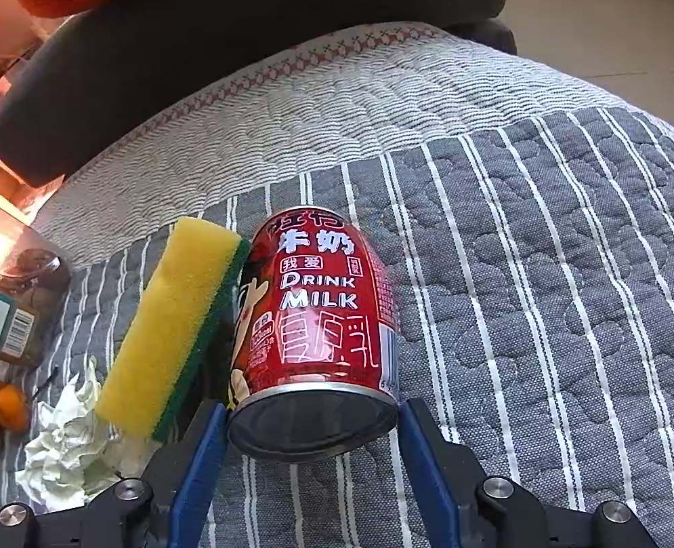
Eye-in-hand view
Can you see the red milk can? Yes.
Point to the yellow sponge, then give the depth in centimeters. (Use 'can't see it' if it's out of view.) x=170, y=328, 13 centimeters
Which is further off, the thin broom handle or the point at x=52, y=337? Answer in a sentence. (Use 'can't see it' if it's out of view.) can't see it
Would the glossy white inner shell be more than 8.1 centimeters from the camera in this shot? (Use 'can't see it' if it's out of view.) can't see it
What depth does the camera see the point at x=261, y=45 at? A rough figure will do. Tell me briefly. Close to 29 centimeters.
